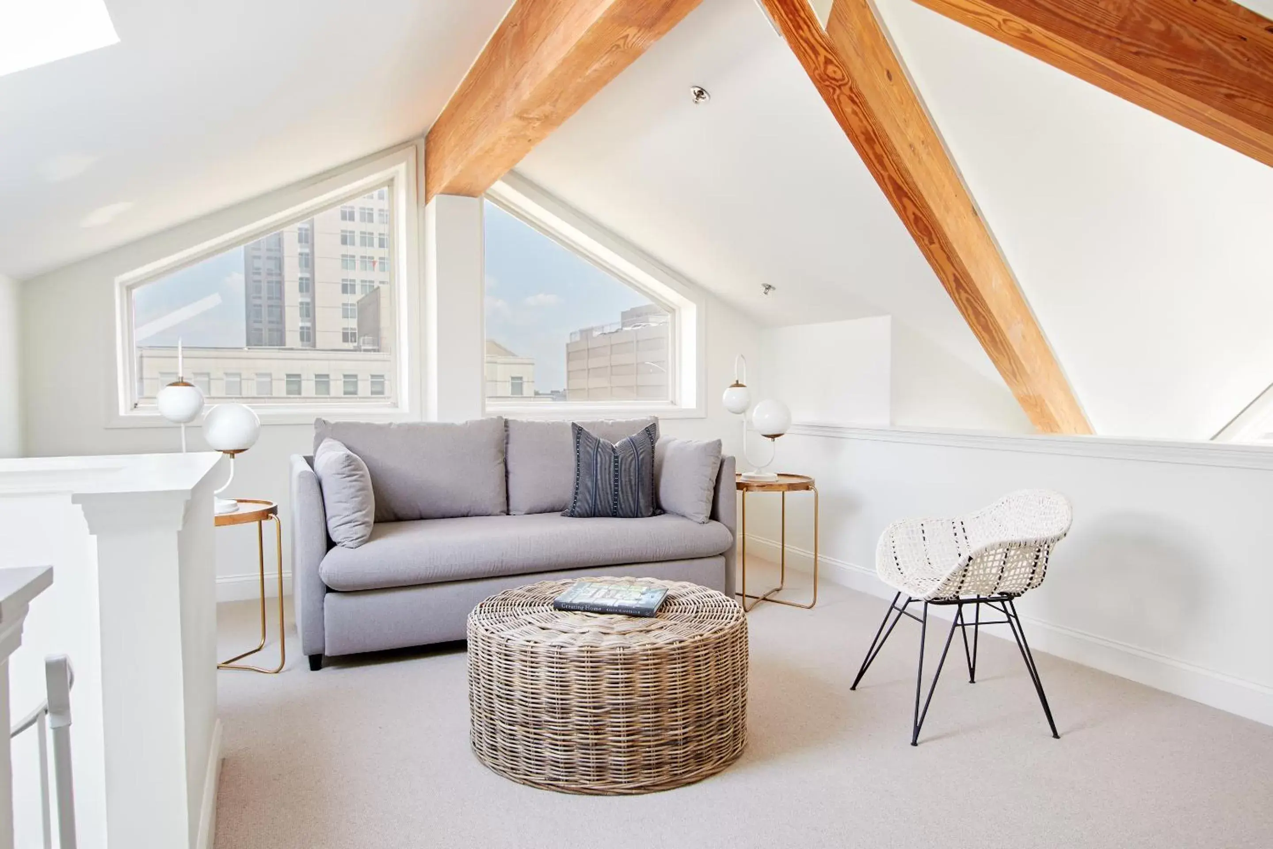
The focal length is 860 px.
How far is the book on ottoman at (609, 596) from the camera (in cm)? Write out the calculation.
Edges: (560, 593), (664, 601)
Real size ≈ 31.0 cm
Size in the image = √((664 − 560)² + (601 − 593)²) = 104 px
Distance from the camera = focal length × real size / size in the image = 860 × 31.0 / 104 = 256.3 cm
